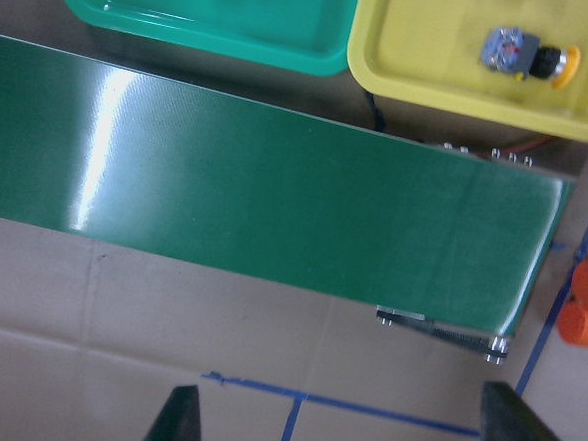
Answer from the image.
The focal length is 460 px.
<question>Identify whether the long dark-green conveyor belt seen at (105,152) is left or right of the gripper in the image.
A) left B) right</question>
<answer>A</answer>
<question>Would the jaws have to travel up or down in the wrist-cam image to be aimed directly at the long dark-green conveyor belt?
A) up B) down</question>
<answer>A</answer>
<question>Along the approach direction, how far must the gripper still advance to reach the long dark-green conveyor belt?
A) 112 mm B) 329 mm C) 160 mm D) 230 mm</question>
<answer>D</answer>
